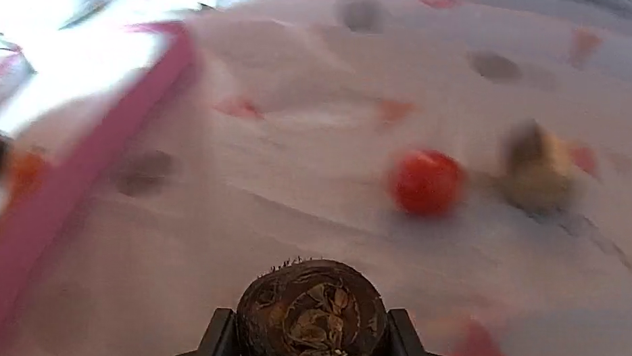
To grasp the red tomato at (425, 174), what opening width is needed? (Unit: inches) A rough figure will do.
=> 1 inch
whats closer to the camera the dark round fruit at (312, 335) or the brown chunk at (535, 162)
=> the dark round fruit
How far apart are the red tomato at (425, 174) and the dark round fruit at (312, 335) in real space, point to point? (Unit: inches) A rough figure will do.
=> 3 inches
